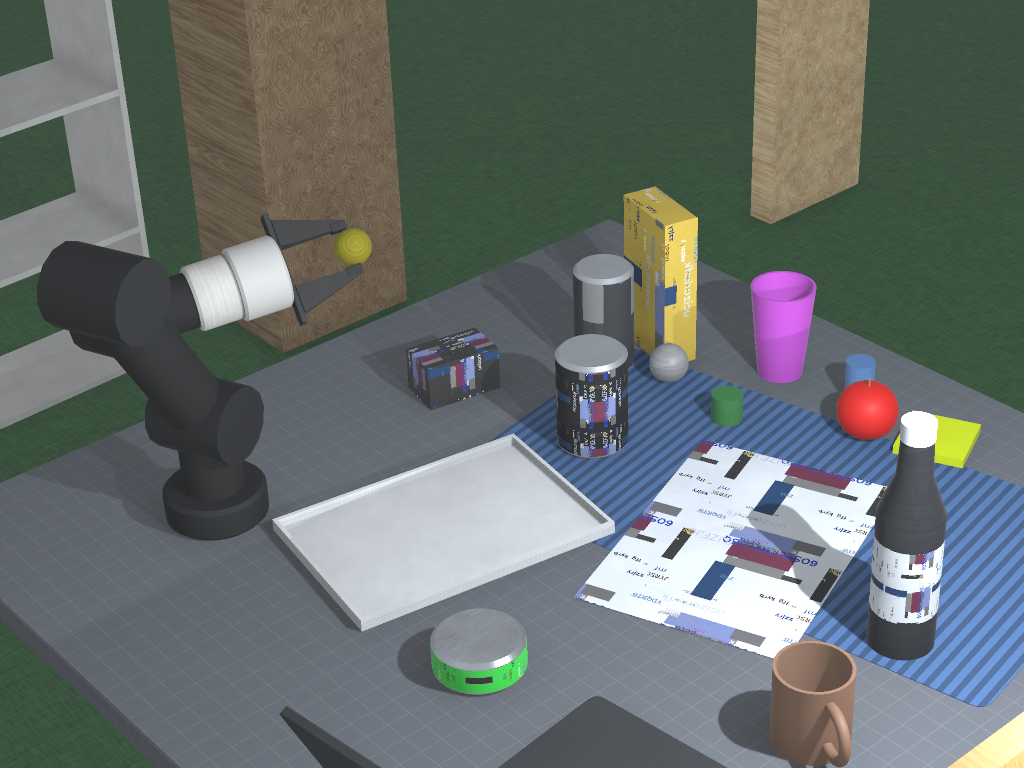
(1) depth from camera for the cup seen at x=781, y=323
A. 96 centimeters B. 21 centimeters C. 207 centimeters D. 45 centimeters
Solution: C.
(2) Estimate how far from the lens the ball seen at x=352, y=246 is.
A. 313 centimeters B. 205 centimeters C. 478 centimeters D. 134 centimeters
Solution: B.
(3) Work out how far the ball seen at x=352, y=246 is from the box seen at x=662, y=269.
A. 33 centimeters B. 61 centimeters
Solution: A.
